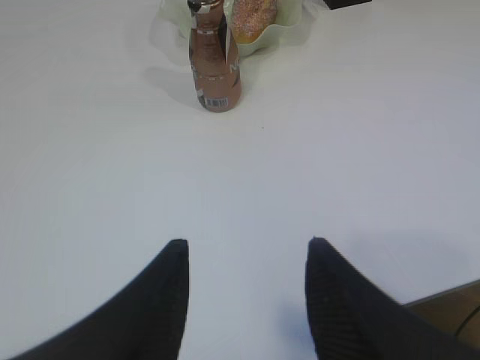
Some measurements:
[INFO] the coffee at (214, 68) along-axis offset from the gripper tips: 324mm
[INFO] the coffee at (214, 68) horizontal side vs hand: left
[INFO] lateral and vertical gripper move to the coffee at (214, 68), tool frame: 33mm left; 28mm up
